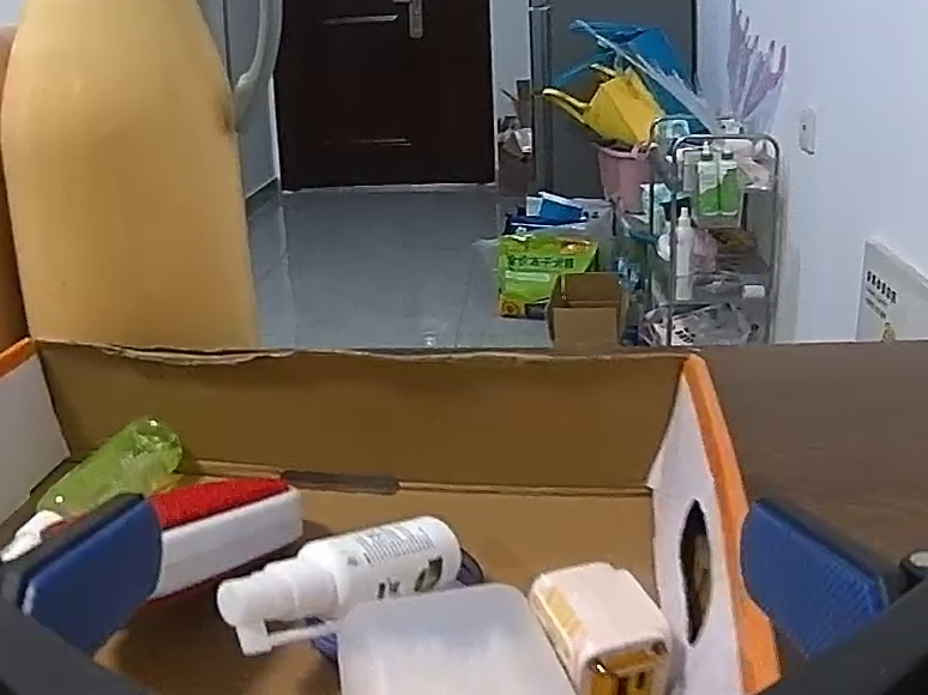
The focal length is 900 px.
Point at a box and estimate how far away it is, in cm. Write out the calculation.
Pixel: (588, 306)
Edges: (547, 311), (622, 311)
Apparent size = 622 - 547 = 75 px
Real size ≈ 18.3 cm
Distance from the camera = focal length · real size / apparent size = 900 · 18.3 / 75 = 219.6 cm
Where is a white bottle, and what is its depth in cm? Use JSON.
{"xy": [395, 560], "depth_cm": 29.7}
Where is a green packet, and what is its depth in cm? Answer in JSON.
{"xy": [142, 457], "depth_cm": 39.3}
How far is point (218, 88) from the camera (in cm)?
46.9
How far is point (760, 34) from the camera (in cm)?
202.7
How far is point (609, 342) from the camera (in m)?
2.123
